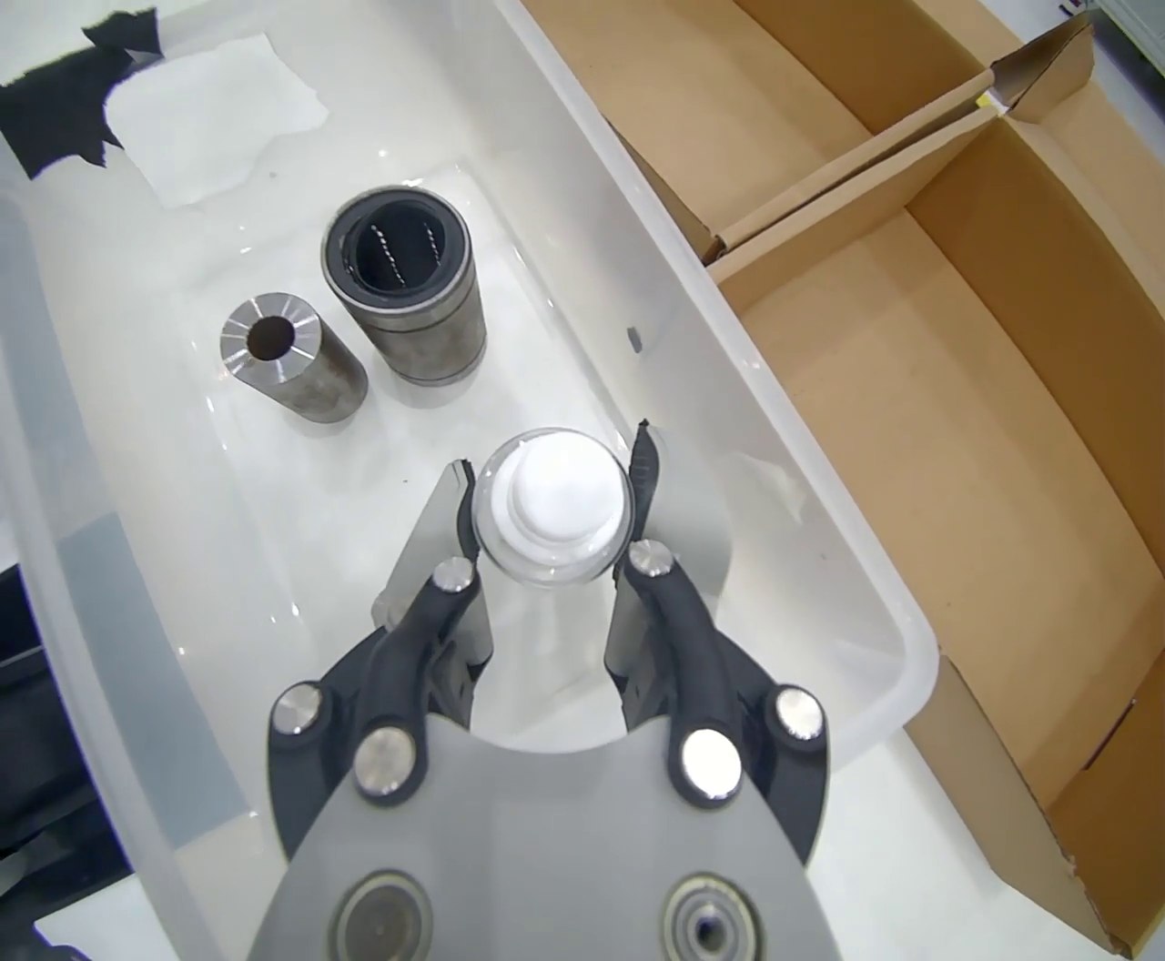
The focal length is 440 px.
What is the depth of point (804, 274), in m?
0.24
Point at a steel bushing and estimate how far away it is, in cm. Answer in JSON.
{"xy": [291, 362], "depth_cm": 16.0}
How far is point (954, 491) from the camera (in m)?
0.22
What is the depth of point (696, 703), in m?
0.06
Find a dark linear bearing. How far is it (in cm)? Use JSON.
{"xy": [411, 290], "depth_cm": 14.7}
